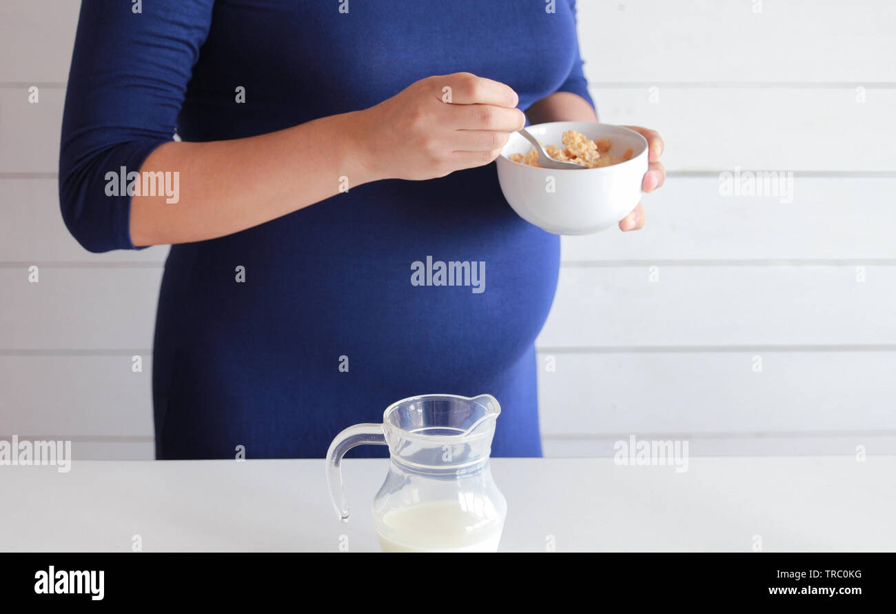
Compute the depth of the metal spoon at [546, 157] in camera coordinates. Roughly is fine.
About 111 centimetres from the camera.
Compute the depth of the white ceramic bowl at [573, 185] in camera coordinates. Roughly is fine.
About 105 centimetres from the camera.
Compute the depth of the glass pitcher at [431, 475] in camera coordinates. Roughly is fine.
About 90 centimetres from the camera.
how wide would u say the glass pitcher at [431, 475] is
Roughly is fine.
It's about 12 centimetres across.
